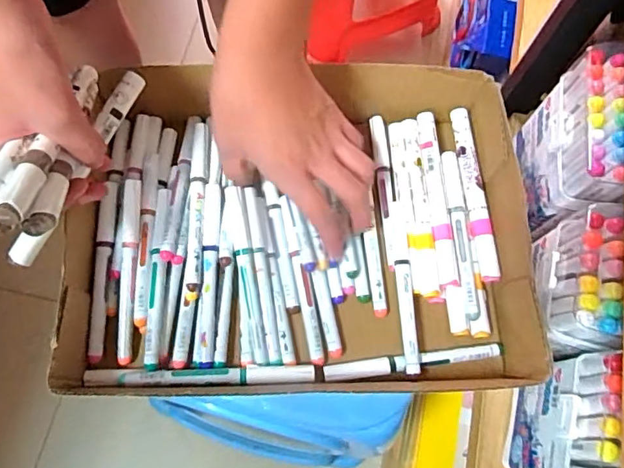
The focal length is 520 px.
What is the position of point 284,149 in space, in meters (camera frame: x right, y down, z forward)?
(-0.018, -0.056, 0.342)

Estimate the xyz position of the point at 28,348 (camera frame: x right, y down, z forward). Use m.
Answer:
(-0.439, 0.177, 0.794)

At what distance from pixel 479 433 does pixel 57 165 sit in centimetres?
40.0

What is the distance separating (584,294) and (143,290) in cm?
30.9

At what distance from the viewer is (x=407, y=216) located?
413 millimetres

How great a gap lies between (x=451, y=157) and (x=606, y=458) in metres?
0.235

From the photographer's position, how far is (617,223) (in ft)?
1.205

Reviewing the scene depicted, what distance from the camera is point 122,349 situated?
1.223ft

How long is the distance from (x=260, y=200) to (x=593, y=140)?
0.257 m

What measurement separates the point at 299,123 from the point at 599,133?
0.229m

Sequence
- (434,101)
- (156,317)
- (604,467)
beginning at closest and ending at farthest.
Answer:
1. (604,467)
2. (156,317)
3. (434,101)

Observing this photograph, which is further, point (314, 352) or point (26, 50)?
point (314, 352)

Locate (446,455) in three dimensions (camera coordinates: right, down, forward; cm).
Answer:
(16.3, 26.8, 63.2)

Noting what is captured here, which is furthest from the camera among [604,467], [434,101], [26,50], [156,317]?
[434,101]

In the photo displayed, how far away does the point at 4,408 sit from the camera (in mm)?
771

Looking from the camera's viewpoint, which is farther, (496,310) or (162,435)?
(162,435)

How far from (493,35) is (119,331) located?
0.679 meters

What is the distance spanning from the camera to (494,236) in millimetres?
405

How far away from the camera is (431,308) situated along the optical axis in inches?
15.93

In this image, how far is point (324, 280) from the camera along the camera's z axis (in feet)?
1.314

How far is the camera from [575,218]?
0.401m

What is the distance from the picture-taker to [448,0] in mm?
1024
